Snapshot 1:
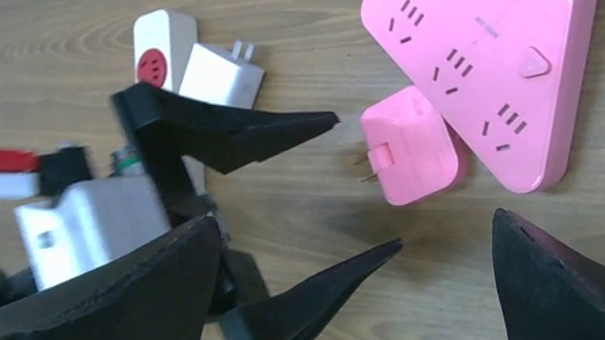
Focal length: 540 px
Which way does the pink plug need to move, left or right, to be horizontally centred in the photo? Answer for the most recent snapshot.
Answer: left
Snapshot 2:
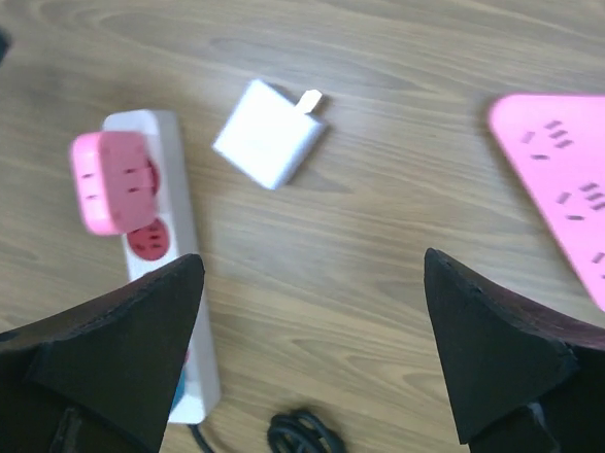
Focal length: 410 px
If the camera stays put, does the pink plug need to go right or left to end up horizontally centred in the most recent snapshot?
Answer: right
